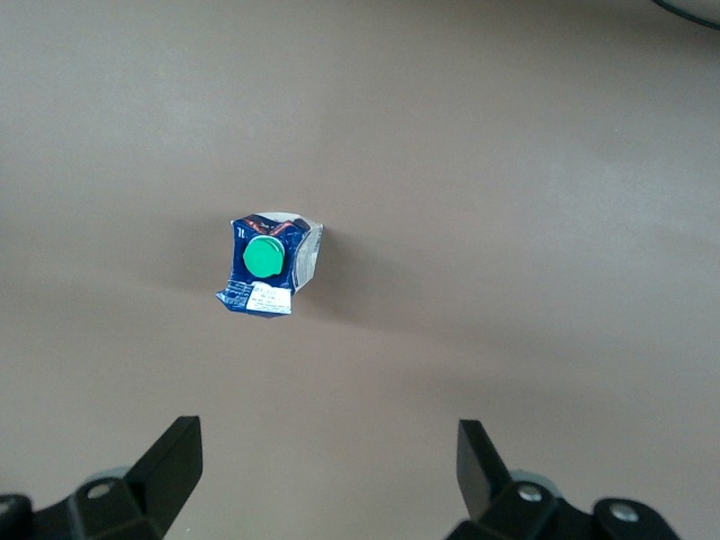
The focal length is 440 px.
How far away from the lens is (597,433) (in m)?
0.604

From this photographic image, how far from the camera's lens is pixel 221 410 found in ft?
1.926

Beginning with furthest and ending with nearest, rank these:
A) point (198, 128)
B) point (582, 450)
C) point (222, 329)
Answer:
1. point (582, 450)
2. point (222, 329)
3. point (198, 128)

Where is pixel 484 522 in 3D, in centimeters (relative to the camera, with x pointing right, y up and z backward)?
(2.7, -5.5, -9.5)

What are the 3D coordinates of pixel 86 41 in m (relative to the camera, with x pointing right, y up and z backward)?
(-0.324, 0.271, -0.505)

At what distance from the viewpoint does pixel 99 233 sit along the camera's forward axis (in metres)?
0.543

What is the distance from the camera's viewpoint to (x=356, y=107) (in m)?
0.524

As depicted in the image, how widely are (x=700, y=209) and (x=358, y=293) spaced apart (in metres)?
0.452

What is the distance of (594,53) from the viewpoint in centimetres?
51.9

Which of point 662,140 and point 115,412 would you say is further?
point 115,412

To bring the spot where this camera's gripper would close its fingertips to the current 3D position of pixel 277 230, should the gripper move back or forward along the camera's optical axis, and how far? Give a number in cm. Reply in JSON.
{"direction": "forward", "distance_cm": 22.7}

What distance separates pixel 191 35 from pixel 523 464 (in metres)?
0.703

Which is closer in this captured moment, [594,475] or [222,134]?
[222,134]

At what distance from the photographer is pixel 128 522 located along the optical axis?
0.315ft

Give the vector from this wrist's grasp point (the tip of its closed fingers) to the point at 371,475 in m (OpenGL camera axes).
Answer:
(0.023, -0.226, -0.444)

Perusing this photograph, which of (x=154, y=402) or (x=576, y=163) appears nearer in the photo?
(x=576, y=163)

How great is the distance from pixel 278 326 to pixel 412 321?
17.5 cm

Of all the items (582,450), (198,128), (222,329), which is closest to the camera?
(198,128)

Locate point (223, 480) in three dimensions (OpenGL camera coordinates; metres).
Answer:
(-0.195, -0.293, -0.605)

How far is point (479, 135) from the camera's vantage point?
0.532 metres

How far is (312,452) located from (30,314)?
0.412 m

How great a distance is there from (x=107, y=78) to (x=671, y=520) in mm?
965

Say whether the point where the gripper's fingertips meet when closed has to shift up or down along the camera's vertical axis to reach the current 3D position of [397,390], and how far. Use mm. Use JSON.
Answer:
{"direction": "down", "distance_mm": 101}

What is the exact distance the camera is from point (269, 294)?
376 millimetres

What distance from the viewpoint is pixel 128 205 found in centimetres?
53.8

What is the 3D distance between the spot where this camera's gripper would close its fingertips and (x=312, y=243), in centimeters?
33.9

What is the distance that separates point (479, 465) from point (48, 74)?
0.631m
